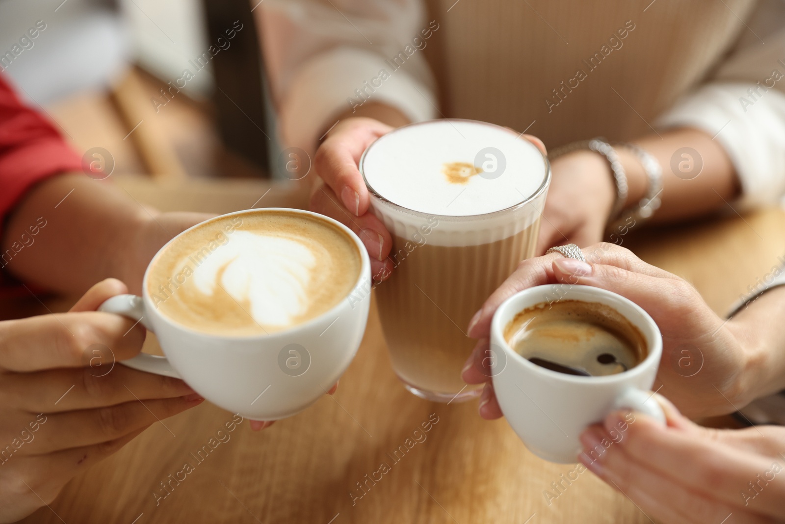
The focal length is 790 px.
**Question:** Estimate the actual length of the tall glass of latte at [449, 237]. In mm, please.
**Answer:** It measures roughly 121 millimeters.

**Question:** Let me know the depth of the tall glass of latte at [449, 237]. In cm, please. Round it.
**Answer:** The camera is 32 centimeters from the tall glass of latte at [449, 237].

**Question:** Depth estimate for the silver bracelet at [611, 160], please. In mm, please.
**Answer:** Estimated at 447 millimeters.

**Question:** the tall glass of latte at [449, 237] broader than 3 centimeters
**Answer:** Yes.

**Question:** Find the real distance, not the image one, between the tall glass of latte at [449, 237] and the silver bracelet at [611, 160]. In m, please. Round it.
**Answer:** My estimate is 0.17 meters.

